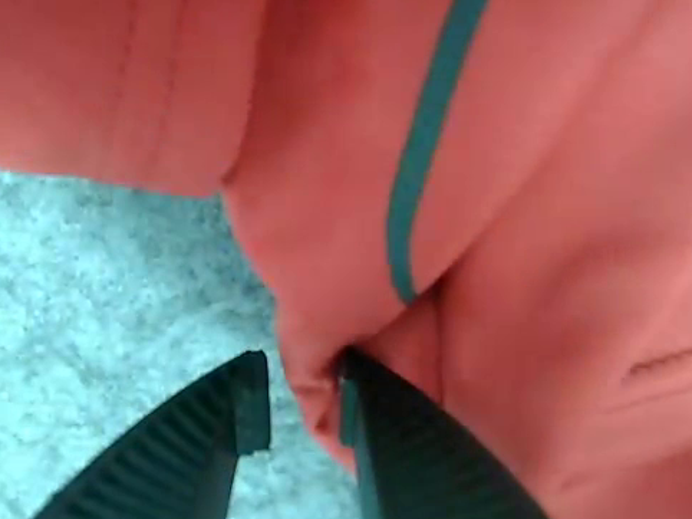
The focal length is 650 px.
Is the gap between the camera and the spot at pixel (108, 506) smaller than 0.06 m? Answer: no
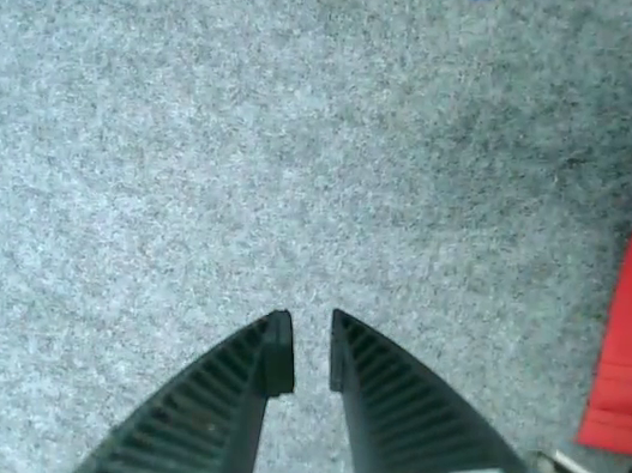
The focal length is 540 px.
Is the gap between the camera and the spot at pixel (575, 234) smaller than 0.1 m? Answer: no
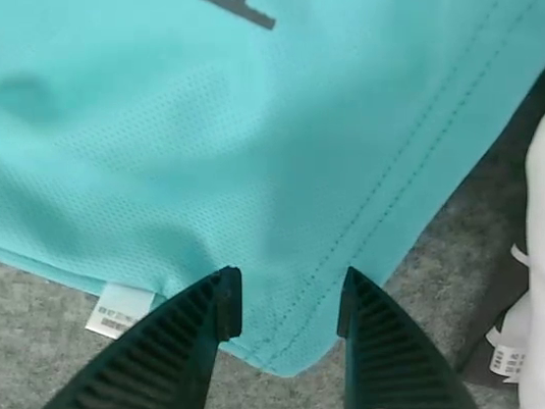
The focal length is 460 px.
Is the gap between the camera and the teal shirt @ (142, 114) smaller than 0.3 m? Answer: yes
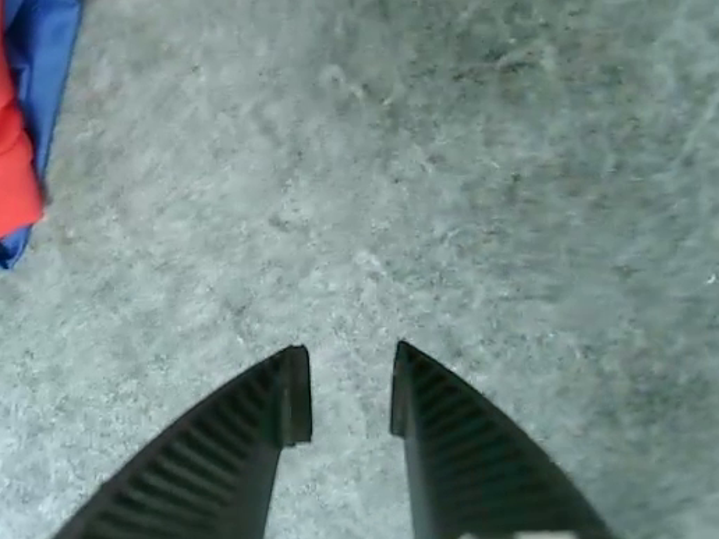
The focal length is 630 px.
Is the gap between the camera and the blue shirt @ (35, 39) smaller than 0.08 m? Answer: no
